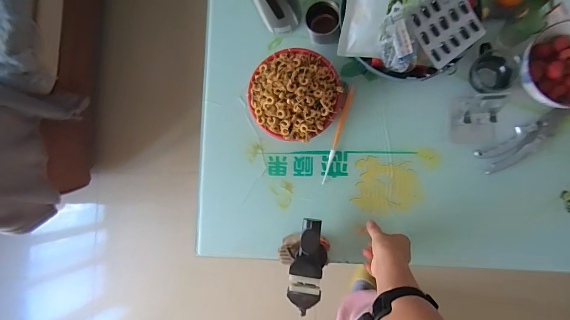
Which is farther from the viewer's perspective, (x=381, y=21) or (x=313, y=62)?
(x=313, y=62)

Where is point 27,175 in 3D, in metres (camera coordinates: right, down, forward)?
(-0.660, 0.039, 0.922)

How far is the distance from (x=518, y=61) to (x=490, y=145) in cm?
15.8

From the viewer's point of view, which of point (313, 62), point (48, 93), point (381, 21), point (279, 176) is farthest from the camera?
point (48, 93)

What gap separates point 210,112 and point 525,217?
664mm

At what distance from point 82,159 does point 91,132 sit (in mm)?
104

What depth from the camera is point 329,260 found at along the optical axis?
25.83 inches

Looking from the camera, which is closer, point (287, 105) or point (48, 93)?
point (287, 105)

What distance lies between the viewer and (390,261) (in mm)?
463

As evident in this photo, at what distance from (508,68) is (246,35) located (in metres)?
0.546

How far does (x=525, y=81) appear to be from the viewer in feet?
1.824

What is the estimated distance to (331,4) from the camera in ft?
2.060

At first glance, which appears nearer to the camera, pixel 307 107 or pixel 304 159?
pixel 307 107

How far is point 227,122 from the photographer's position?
73.2cm

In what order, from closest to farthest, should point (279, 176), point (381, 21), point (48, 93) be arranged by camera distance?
point (381, 21), point (279, 176), point (48, 93)

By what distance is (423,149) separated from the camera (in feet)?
2.108

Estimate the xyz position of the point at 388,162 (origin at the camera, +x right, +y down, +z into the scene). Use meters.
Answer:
(0.209, 0.005, 0.652)

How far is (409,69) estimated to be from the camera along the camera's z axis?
23.15 inches

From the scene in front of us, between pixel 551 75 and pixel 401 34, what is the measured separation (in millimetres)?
278

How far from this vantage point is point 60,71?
102.7 centimetres

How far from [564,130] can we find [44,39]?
125.1 cm

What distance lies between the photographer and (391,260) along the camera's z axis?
1.526ft

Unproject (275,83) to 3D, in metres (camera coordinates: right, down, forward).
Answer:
(-0.015, -0.141, 0.611)
